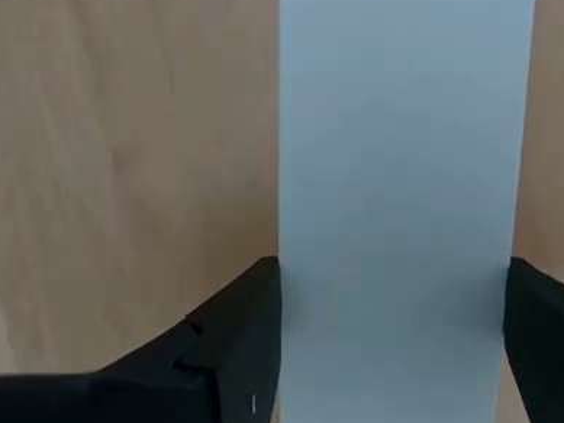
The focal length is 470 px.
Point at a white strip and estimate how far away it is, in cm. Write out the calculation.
Pixel: (406, 6)
Edges: (280, 191), (515, 193)
Size in the image = sqrt((515 - 280)^2 + (193 - 191)^2) = 235 px
Physical size: about 5.1 cm
Distance = focal length * physical size / size in the image = 470 * 5.1 / 235 = 10.2 cm
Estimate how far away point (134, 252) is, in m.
0.132
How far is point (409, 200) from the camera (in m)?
0.101
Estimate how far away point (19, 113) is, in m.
0.131
